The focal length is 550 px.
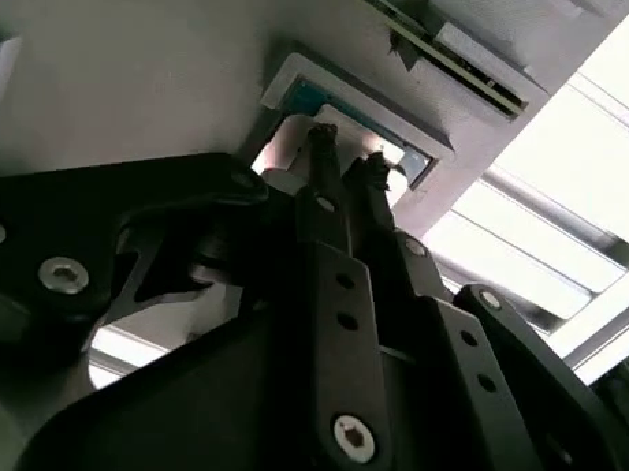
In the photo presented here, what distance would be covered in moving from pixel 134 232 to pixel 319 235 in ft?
0.118

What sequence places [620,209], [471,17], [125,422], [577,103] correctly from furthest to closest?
[620,209]
[577,103]
[471,17]
[125,422]

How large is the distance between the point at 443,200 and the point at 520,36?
56mm

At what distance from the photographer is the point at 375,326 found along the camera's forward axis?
8.7 centimetres

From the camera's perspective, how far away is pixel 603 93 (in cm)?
16.9

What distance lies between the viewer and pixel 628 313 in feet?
0.728

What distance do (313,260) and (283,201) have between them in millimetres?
30

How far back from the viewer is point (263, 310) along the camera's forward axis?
91 millimetres

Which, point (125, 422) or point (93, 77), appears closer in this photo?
point (125, 422)

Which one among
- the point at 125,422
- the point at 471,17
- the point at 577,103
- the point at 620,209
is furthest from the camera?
the point at 620,209

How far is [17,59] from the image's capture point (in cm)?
15.4

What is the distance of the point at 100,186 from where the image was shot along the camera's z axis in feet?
0.297

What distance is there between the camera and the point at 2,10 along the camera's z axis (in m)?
0.146

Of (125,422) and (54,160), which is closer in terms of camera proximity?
(125,422)

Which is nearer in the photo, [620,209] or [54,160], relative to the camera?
[54,160]

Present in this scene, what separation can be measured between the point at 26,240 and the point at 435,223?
0.459ft

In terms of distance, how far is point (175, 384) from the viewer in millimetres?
69

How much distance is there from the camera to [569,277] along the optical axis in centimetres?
21.2

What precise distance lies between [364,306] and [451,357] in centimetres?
1.6

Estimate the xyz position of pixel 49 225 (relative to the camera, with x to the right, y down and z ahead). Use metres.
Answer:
(-0.039, -0.001, 0.078)

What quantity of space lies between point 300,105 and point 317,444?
0.108 m

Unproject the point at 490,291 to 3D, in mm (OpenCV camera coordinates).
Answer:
(39, 12, 123)

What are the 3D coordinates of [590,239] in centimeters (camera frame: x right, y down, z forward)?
(10.1, 0.1, 20.3)
